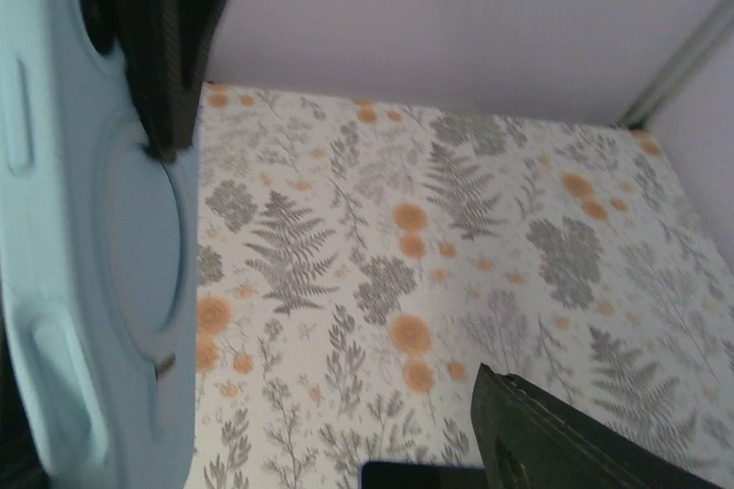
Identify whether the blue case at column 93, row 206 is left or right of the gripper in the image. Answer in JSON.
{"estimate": "left"}
